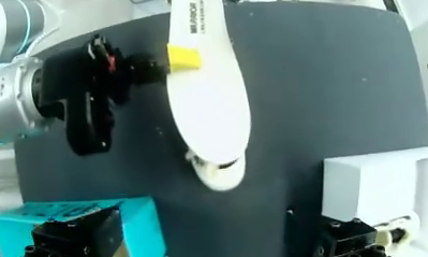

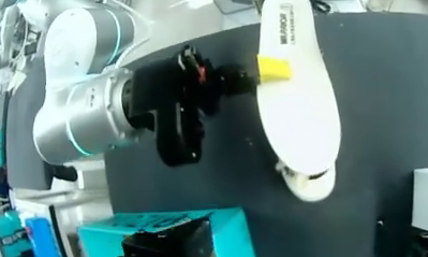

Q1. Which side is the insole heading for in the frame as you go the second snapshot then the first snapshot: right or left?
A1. left

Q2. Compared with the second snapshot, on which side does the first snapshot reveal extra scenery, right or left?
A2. right

